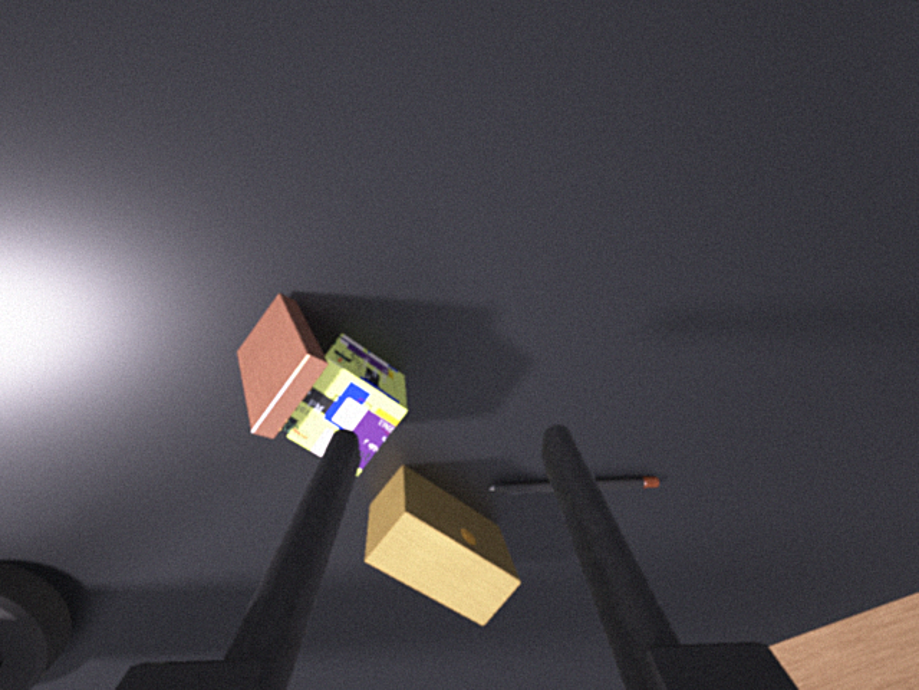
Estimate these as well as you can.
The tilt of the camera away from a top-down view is 15 deg.
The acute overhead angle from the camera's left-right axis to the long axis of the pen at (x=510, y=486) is 3 deg.
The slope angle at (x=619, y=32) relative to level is 0 deg.
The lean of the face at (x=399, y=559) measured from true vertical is 90 deg.
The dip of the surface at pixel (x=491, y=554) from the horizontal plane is 89 deg.
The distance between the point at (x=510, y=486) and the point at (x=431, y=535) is 0.072 meters.
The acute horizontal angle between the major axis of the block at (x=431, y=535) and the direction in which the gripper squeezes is 40 deg.
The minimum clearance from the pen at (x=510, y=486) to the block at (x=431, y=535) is 0.020 meters.
